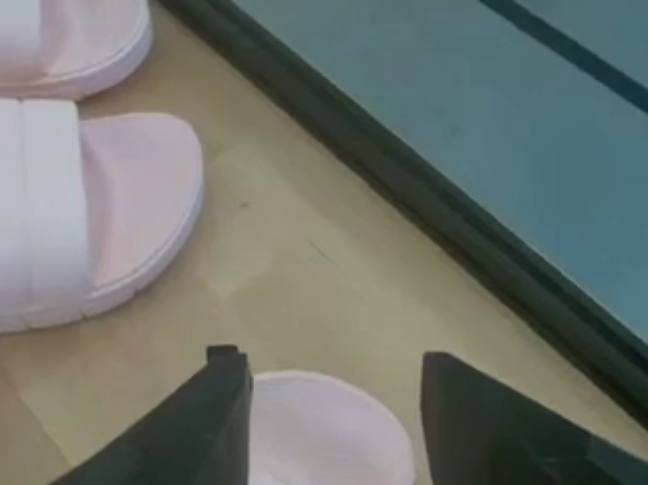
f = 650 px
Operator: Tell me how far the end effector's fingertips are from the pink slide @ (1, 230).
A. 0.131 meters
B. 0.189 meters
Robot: B. 0.189 meters
